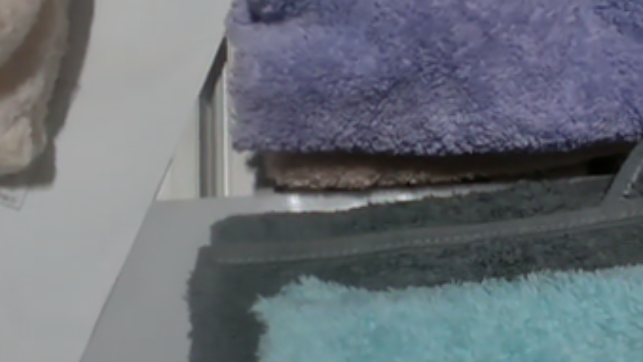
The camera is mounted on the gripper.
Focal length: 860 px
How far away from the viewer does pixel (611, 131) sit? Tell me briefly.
The distance from the camera to pixel (611, 131) is 25.1cm.
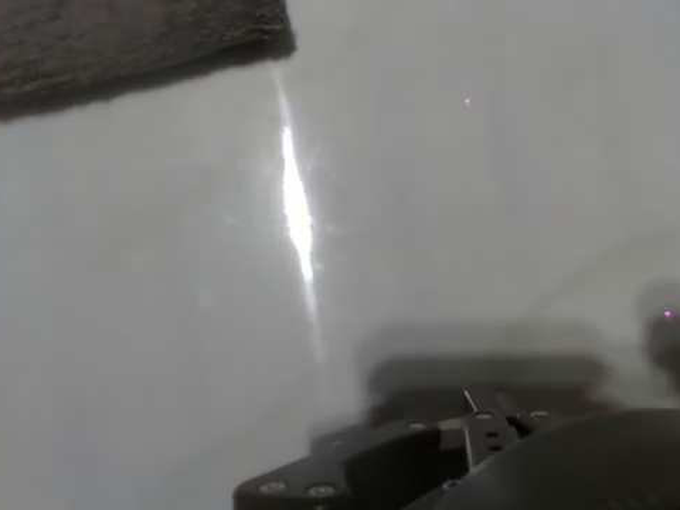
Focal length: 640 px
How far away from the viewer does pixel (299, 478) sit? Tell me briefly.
The distance from the camera to pixel (299, 478) is 10.9cm.
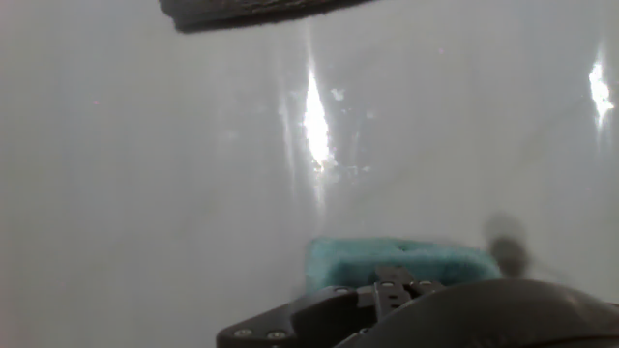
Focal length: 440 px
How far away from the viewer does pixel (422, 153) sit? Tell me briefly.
The distance from the camera to pixel (422, 153) is 33.1cm.
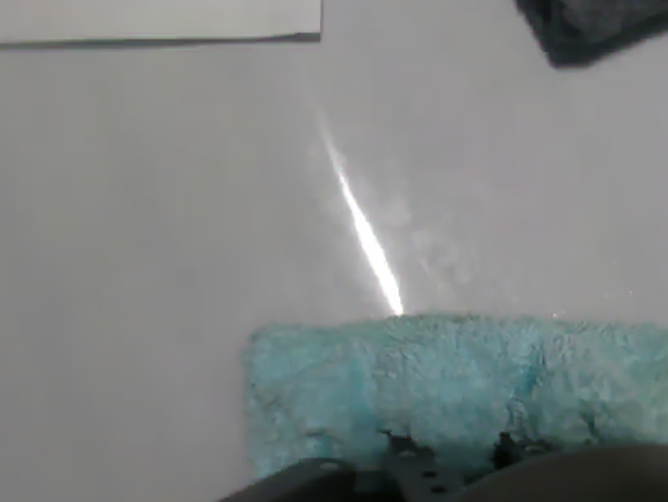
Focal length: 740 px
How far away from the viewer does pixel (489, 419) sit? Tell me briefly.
The distance from the camera to pixel (489, 419) is 15.8cm.
